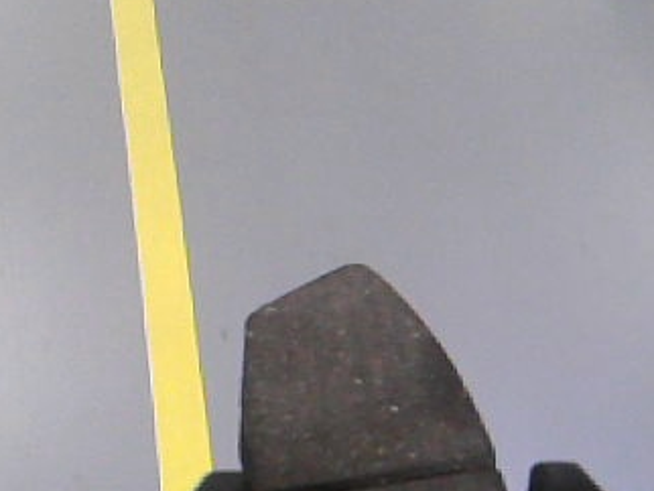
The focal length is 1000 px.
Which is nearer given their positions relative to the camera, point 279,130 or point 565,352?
point 565,352

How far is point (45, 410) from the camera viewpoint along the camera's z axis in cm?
111.7

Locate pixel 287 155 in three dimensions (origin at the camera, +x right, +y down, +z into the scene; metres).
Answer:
(-0.049, -0.115, 1.276)

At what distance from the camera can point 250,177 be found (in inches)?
49.59

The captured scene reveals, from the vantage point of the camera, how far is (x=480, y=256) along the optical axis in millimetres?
1214

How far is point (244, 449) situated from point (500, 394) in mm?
1033

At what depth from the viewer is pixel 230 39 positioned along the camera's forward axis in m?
1.356

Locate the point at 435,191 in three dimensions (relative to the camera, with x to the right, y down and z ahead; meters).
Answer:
(0.137, -0.068, 1.254)

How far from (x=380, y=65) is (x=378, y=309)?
1209 millimetres

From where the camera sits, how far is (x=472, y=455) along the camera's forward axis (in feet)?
0.401

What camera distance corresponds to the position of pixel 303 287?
6.65 inches

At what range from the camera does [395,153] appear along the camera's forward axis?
1.280 meters

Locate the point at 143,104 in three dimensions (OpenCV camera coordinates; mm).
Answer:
(-232, -179, 1301)

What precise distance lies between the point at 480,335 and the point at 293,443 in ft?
3.463

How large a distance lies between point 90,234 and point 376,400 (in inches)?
43.94

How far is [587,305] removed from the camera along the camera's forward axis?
118.6 cm

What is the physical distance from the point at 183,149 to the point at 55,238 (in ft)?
0.630

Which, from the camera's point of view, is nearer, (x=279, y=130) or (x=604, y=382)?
(x=604, y=382)

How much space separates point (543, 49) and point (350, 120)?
0.950 feet

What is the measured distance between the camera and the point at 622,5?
54.89 inches
